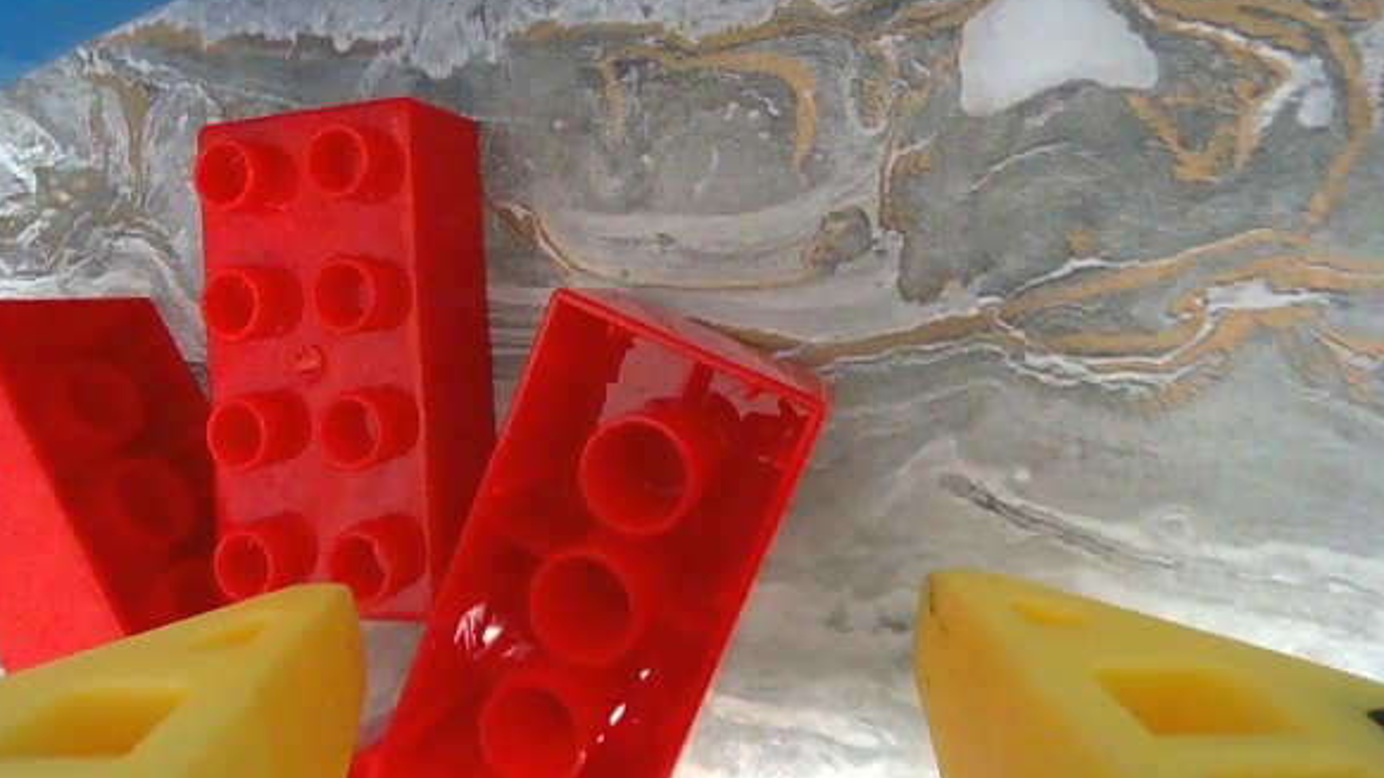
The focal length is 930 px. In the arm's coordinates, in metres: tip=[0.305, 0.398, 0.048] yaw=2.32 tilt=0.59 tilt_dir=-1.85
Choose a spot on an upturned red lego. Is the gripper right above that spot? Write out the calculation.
Upturned red lego: pixel (590, 579)
Going straight down, the gripper lands at: (661, 599)
Offset right in the image: about -0.008 m
Offset up in the image: about 0.002 m
Image right, in the arm's axes = (cos(yaw), sin(yaw)) = (cos(2.32), sin(2.32)) = (-0.681, 0.732)
Image up, in the arm's axes = (-sin(yaw), cos(yaw)) = (-0.732, -0.681)
Move = offset right * image right + offset up * image up = -0.008 * (-0.681, 0.732) + 0.002 * (-0.732, -0.681) = (0.004, -0.007) m
Goal = tip + move = (0.305, 0.398) + (0.004, -0.007) = (0.309, 0.391) m
Length of the move = sqrt(0.004^2 + (-0.007)^2) = 0.008 m
Lined up (within 0.02 m)? 0.008 < 0.02, so yes
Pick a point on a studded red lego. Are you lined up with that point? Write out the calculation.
Studded red lego: pixel (329, 353)
Going straight down, the gripper lands at: (661, 599)
Offset right in the image: about -0.042 m
Offset up in the image: about 0.027 m
Image right, in the arm's axes = (cos(yaw), sin(yaw)) = (cos(2.32), sin(2.32)) = (-0.681, 0.732)
Image up, in the arm's axes = (-sin(yaw), cos(yaw)) = (-0.732, -0.681)
Move = offset right * image right + offset up * image up = -0.042 * (-0.681, 0.732) + 0.027 * (-0.732, -0.681) = (0.009, -0.049) m
Goal = tip + move = (0.305, 0.398) + (0.009, -0.049) = (0.314, 0.349) m
Length of the move = sqrt(0.009^2 + (-0.049)^2) = 0.050 m
Lined up (within 0.02 m)? 0.050 >= 0.02, so no
